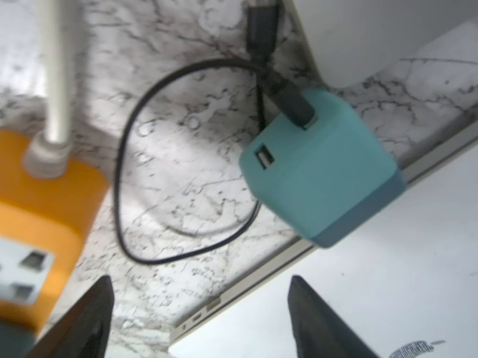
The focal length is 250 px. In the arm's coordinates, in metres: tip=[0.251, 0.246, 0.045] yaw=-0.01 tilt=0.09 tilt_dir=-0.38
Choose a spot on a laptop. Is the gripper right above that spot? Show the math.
Laptop: pixel (430, 263)
Where the gripper would land: (199, 224)
Offset right in the picture ≈ 0.127 m
Offset up in the picture ≈ -0.024 m
Picture right, in the arm's axes = (cos(yaw), sin(yaw)) = (cos(-0.01), sin(-0.01)) = (1.000, -0.010)
Picture up, in the arm's axes = (-sin(yaw), cos(yaw)) = (0.010, 1.000)
Move = offset right · picture right + offset up · picture up = 0.127 · (1.000, -0.010) + (-0.024) · (0.010, 1.000) = (0.127, -0.025) m
Target = tip + move = (0.251, 0.246) + (0.127, -0.025) = (0.378, 0.221) m
Distance to move = √(0.127² + (-0.025)²) = 0.129 m
Lined up (within 0.02 m)? 0.129 ≥ 0.02, so no
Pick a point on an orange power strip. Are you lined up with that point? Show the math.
Orange power strip: pixel (1, 187)
Where the gripper would land: (199, 224)
Offset right in the picture ≈ -0.063 m
Offset up in the picture ≈ 0.044 m
Picture right, in the arm's axes = (cos(yaw), sin(yaw)) = (cos(-0.01), sin(-0.01)) = (1.000, -0.010)
Picture up, in the arm's axes = (-sin(yaw), cos(yaw)) = (0.010, 1.000)
Move = offset right · picture right + offset up · picture up = -0.063 · (1.000, -0.010) + 0.044 · (0.010, 1.000) = (-0.063, 0.045) m
Target = tip + move = (0.251, 0.246) + (-0.063, 0.045) = (0.188, 0.291) m
Distance to move = √((-0.063)² + 0.045²) = 0.077 m
Lined up (within 0.02 m)? 0.077 ≥ 0.02, so no
